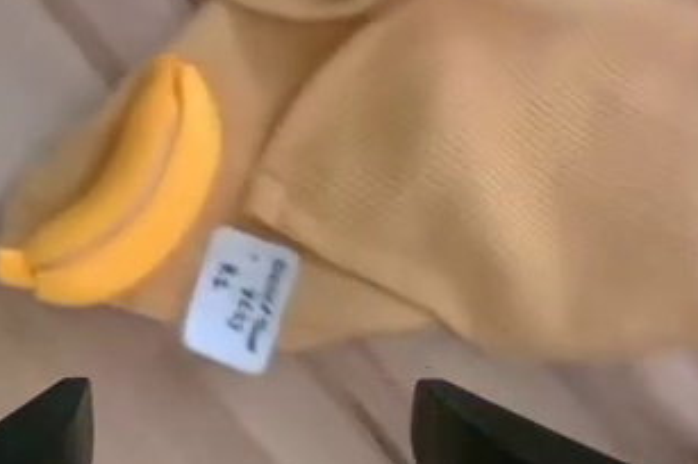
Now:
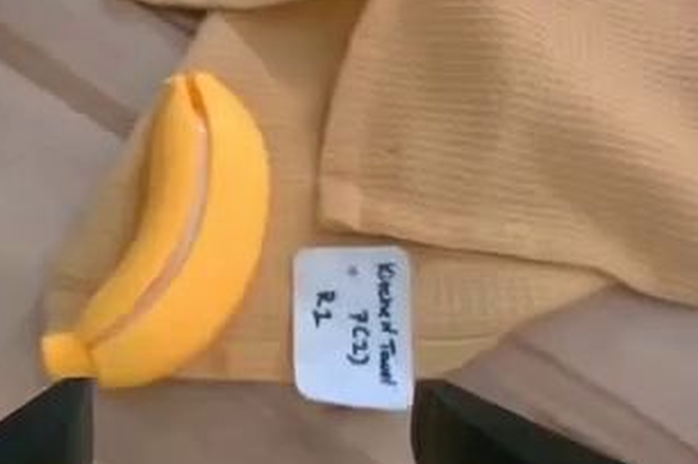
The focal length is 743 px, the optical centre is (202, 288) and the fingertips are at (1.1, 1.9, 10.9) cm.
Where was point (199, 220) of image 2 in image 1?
[152, 191]
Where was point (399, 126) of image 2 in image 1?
[331, 151]
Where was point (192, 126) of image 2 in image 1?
[167, 109]
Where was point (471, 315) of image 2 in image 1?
[330, 317]
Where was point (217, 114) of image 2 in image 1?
[191, 104]
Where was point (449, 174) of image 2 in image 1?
[354, 203]
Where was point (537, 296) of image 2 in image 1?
[382, 317]
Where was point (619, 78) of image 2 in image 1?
[508, 168]
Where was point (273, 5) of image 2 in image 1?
[269, 14]
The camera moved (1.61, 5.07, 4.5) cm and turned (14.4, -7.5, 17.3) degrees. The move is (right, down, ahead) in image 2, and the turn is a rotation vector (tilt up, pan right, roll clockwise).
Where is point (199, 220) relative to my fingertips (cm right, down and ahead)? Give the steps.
In image 1: (152, 191)
Lens distortion: small
Corrected for the turn = (152, 191) rotated by (-14.4, 7.5, -17.3) degrees = (250, 381)
Shift in y = 381 - 220 = 161 px
Pixels from centre = 381 - 288 = 93 px
Depth = (focal length * move down - pixels from centre * move ahead) / shift = (743 * 5.07 - 93 * 4.5) / 161 = (3767.01 - 418.5) / 161 = 3348.51 / 161 = 20.8 cm
Right of the camera = (x - centre x) * depth / focal length = (199 - 202) * 20.8 / 743 = -0.1 cm
Down from the camera = (y - centre y) * depth / focal length = (220 - 288) * 20.8 / 743 = -1.9 cm
From the fingertips = (right, down, depth) - fingertips = (-0.1, -1.9, 20.8) - (1.1, 1.9, 10.9) = (-1.2, -3.8, 9.9) cm
Between the fingers? no
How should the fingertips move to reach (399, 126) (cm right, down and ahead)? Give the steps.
In image 1: (331, 151)
Lens distortion: small
Corrected for the turn = (331, 151) rotated by (-14.4, 7.5, -17.3) degrees = (410, 288)
Shift in y = 288 - 126 = 162 px
Pixels from centre = 288 - 288 = 0 px
Depth = (focal length * move down - pixels from centre * move ahead) / shift = (743 * 5.07 - 0 * 4.5) / 162 = (3767.01 - 0) / 162 = 3767.01 / 162 = 23.3 cm
Right of the camera = (x - centre x) * depth / focal length = (399 - 202) * 23.3 / 743 = 6.2 cm
Down from the camera = (y - centre y) * depth / focal length = (126 - 288) * 23.3 / 743 = -5.1 cm
From the fingertips = (right, down, depth) - fingertips = (6.2, -5.1, 23.3) - (1.1, 1.9, 10.9) = (5.1, -7.0, 12.4) cm
Between the fingers? no
